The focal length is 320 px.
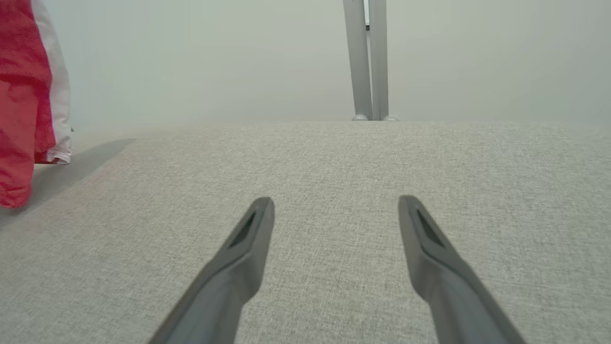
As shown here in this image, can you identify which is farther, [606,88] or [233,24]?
[233,24]

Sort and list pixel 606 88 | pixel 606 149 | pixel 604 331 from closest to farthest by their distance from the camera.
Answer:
pixel 604 331 < pixel 606 149 < pixel 606 88

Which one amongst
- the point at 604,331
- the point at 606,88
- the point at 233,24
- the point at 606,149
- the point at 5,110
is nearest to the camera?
the point at 604,331

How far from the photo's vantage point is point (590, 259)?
0.17m

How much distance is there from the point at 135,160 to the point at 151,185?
0.08 m

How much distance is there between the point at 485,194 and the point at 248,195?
0.19 metres

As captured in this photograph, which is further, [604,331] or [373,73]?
[373,73]

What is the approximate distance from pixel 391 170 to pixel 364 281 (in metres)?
0.12

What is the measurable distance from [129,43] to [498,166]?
0.89 meters

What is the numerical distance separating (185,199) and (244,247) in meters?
0.22

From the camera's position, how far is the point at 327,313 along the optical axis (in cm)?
17.0

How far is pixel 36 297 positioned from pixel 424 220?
0.27m

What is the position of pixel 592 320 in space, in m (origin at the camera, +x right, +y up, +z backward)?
(0.139, -0.072, -0.138)

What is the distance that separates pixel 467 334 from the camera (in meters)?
0.06

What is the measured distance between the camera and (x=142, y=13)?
2.498ft

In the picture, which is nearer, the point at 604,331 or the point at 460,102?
the point at 604,331

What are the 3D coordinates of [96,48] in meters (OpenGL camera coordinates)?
(-0.559, 0.331, -0.874)

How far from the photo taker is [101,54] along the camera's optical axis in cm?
87.9

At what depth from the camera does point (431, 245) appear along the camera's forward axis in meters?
0.08

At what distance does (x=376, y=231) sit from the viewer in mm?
212

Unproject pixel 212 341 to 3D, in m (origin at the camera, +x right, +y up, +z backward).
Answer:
(-0.019, -0.034, -0.064)

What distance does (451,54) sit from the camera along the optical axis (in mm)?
566

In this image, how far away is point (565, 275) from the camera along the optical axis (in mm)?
160
